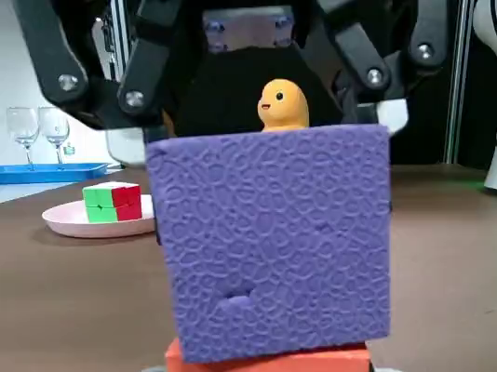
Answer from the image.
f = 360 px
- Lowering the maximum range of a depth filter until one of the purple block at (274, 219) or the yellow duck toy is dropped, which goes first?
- The yellow duck toy.
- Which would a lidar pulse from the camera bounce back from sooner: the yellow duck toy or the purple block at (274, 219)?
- The purple block.
